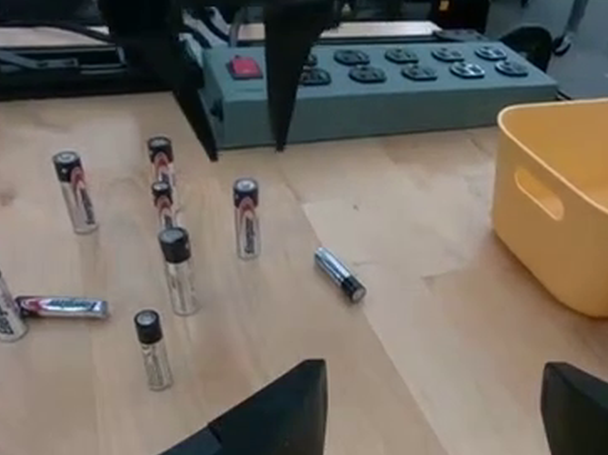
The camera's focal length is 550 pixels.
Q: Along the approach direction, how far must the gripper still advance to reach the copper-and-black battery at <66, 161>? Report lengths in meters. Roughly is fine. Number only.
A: 0.21
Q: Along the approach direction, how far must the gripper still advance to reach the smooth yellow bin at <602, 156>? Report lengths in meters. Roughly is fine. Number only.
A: 0.33
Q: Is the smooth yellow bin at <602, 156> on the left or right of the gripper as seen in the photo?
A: right
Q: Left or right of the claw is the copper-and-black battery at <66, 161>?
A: left
